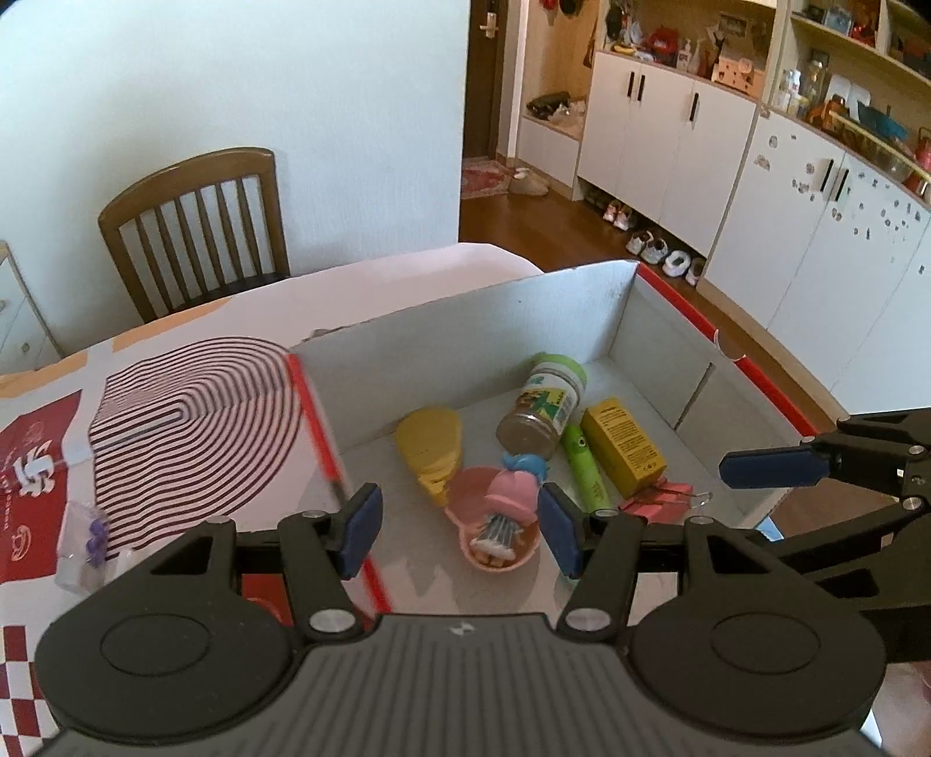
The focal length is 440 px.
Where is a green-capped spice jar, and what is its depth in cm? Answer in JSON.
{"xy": [531, 430], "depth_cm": 29.8}
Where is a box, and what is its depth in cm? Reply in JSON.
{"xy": [632, 461], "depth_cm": 29.2}
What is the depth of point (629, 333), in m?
0.373
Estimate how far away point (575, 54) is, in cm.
207.9
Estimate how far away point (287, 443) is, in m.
0.324
